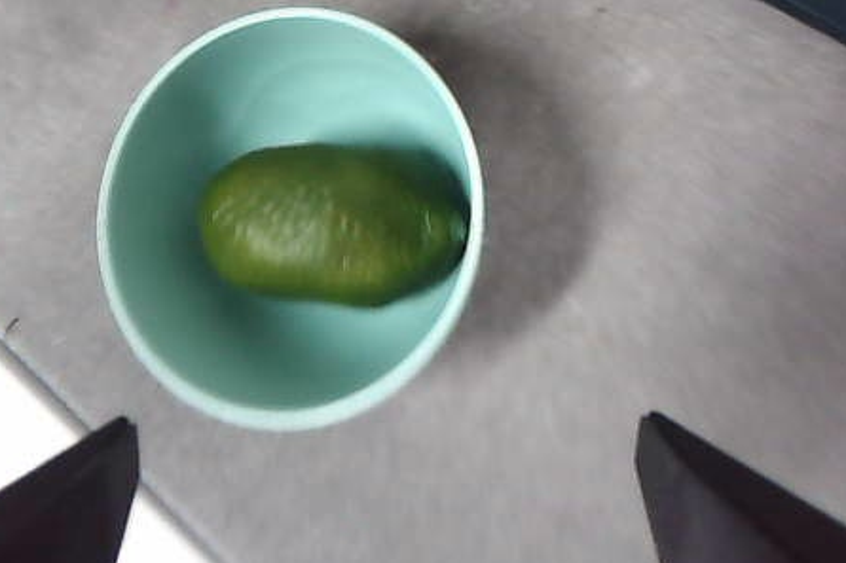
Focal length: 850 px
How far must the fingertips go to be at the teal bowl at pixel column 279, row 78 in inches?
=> 6.9 inches
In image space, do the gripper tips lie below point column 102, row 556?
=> no
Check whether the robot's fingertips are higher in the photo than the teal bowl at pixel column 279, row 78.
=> no
